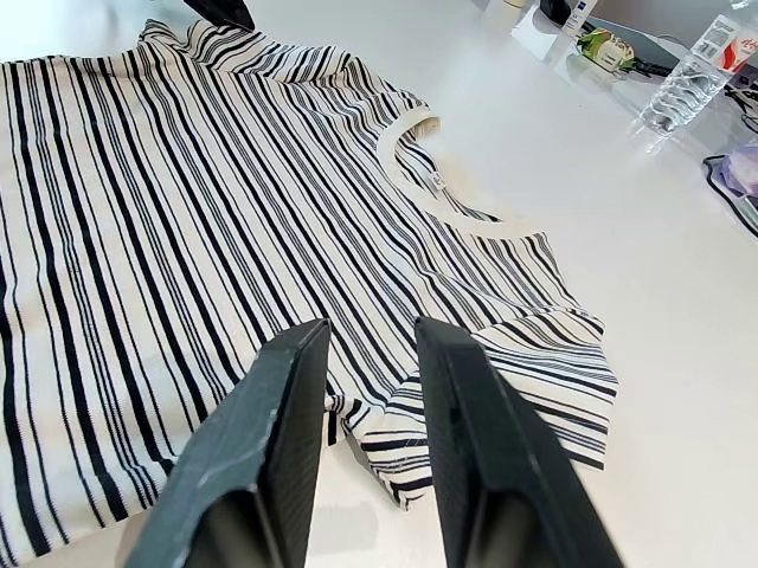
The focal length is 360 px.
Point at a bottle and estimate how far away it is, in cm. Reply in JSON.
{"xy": [727, 44], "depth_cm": 44.2}
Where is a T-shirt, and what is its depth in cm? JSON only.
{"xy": [222, 188], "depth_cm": 22.0}
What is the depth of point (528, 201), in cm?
31.5
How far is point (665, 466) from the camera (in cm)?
20.1
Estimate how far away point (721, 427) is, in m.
0.230
